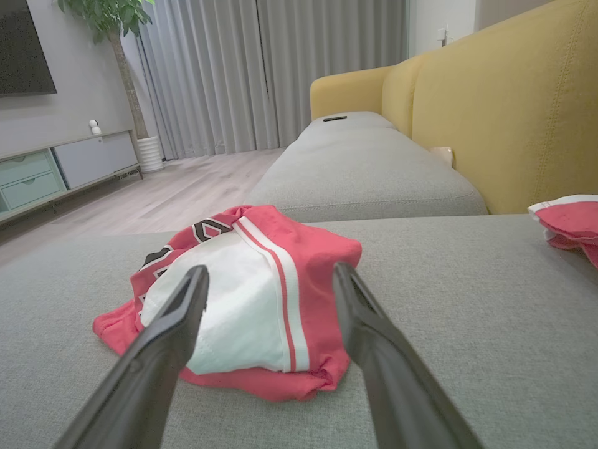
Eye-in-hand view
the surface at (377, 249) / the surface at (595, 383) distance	21.2cm
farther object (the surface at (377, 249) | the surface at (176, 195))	The surface at (176, 195)
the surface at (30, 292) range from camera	35.9cm
